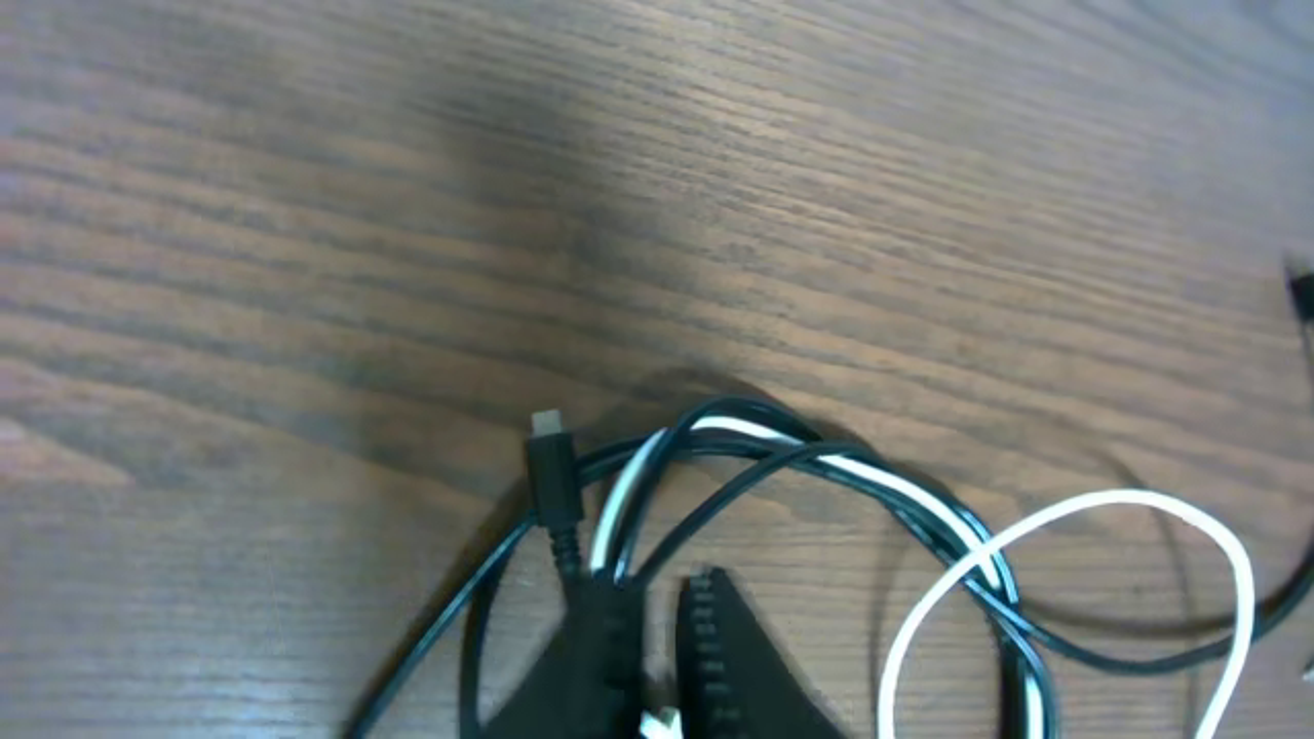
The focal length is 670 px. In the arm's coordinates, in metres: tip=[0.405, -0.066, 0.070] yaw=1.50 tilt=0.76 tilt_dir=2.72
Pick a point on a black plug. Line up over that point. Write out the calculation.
Black plug: pixel (549, 448)
Where the gripper would land: (560, 576)
Error right in the image ~ -0.005 m
Error up in the image ~ 0.031 m
Image right, in the arm's axes = (cos(yaw), sin(yaw)) = (cos(1.50), sin(1.50)) = (0.071, 0.997)
Image up, in the arm's axes = (-sin(yaw), cos(yaw)) = (-0.997, 0.071)
Move = error right * image right + error up * image up = -0.005 * (0.071, 0.997) + 0.031 * (-0.997, 0.071) = (-0.031, -0.003) m
Goal = tip + move = (0.405, -0.066) + (-0.031, -0.003) = (0.374, -0.069) m
Length of the move = sqrt((-0.031)**2 + (-0.003)**2) = 0.031 m
Lined up before moving (within 0.02 m)? 0.031 >= 0.02, so no
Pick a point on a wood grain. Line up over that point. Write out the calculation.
Wood grain: pixel (395, 222)
Where the gripper would land: (560, 576)
Error right in the image ~ -0.047 m
Error up in the image ~ 0.089 m
Image right, in the arm's axes = (cos(yaw), sin(yaw)) = (cos(1.50), sin(1.50)) = (0.071, 0.997)
Image up, in the arm's axes = (-sin(yaw), cos(yaw)) = (-0.997, 0.071)
Move = error right * image right + error up * image up = -0.047 * (0.071, 0.997) + 0.089 * (-0.997, 0.071) = (-0.092, -0.041) m
Goal = tip + move = (0.405, -0.066) + (-0.092, -0.041) = (0.313, -0.107) m
Length of the move = sqrt((-0.092)**2 + (-0.041)**2) = 0.101 m
Lined up before moving (within 0.02 m)? 0.101 >= 0.02, so no
